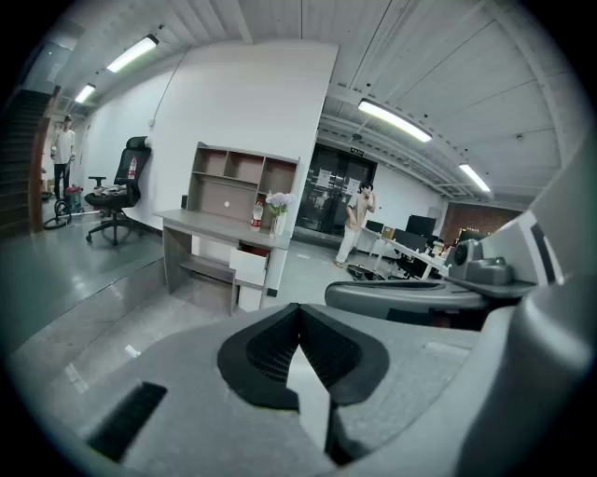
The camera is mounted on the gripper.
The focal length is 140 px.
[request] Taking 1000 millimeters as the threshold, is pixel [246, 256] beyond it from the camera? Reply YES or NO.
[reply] NO
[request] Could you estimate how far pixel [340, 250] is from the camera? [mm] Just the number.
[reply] 2653
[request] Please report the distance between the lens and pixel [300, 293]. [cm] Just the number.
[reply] 157.3
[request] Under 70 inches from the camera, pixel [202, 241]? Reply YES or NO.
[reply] YES
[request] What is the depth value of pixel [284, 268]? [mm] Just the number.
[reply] 2055
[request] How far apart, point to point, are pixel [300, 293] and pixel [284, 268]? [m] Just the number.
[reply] 0.563
